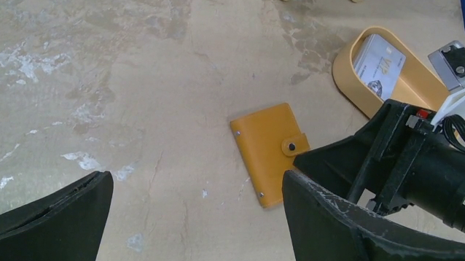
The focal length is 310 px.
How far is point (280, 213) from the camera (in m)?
0.358
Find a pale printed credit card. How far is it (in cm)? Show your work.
Position in the image: (380, 67)
Edge pixels: (359, 50), (397, 81)
Apparent size = √((397 − 359)² + (81 − 50)²) = 49 px
Physical size ≈ 6.5 cm
Distance = focal length × physical size ÷ apparent size = 310 × 6.5 ÷ 49 = 41.1 cm
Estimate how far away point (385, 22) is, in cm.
48.1
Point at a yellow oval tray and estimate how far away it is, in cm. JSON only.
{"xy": [345, 87], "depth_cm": 40.8}
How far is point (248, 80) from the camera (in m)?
0.386
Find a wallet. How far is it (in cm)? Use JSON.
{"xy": [268, 154], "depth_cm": 35.2}
